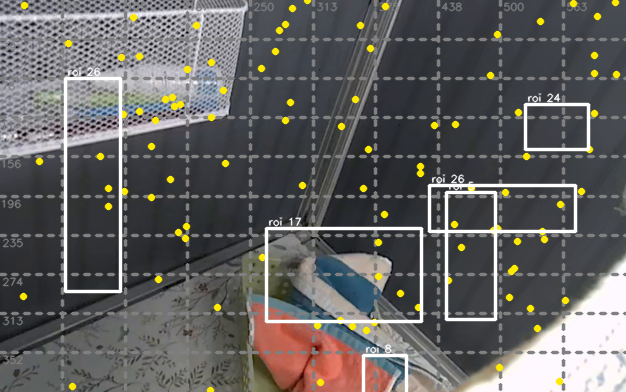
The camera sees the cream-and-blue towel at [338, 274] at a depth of 77.9 cm.
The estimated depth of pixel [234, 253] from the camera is 92.3 cm.
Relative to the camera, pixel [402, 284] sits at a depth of 96.7 cm.
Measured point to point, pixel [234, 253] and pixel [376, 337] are 33.1 cm apart.
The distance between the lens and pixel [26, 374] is 61.7 cm.
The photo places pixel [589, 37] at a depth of 68.5 cm.
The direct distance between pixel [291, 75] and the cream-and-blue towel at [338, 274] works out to 29.3 cm.
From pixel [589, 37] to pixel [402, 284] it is 47.6 cm.
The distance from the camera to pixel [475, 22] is 77.8 cm.
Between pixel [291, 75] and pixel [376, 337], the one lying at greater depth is pixel [291, 75].
